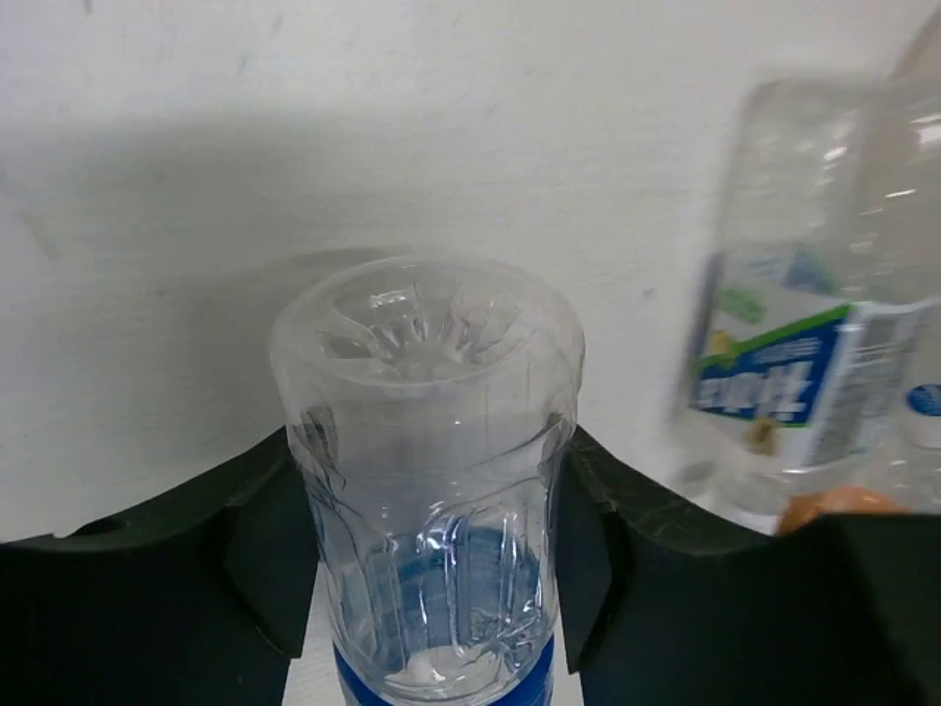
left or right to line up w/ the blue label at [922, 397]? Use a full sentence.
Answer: Compared with the jaws, the blue label at [922, 397] is off to the right.
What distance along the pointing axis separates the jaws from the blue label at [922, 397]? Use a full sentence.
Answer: Counting only the direction the gripper points, the blue label at [922, 397] is ahead of the jaw tips by 10.2 centimetres.
